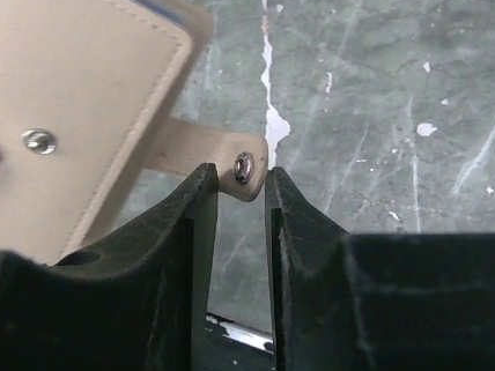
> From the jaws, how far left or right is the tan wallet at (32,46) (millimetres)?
left 57 mm
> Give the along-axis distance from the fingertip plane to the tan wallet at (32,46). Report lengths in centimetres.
approximately 1.0 cm
